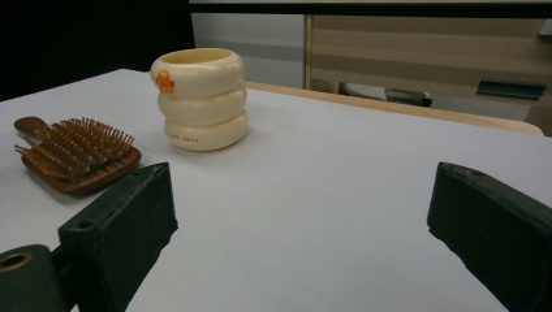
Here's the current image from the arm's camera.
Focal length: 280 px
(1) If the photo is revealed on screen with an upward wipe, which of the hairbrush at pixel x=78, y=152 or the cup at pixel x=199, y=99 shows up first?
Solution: the hairbrush
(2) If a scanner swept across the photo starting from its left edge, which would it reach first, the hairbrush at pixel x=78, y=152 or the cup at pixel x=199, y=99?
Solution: the hairbrush
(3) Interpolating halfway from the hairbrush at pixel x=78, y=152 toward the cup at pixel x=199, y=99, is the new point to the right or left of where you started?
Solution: right
